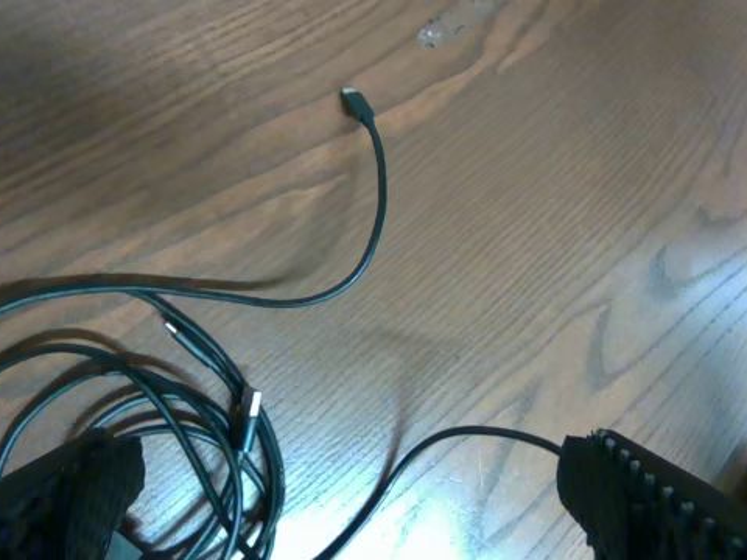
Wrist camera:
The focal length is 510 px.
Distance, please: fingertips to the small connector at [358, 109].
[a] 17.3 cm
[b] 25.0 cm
[b] 25.0 cm
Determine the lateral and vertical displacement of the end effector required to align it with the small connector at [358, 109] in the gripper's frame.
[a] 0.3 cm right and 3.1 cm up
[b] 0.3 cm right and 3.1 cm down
[a] 0.3 cm right and 3.1 cm up
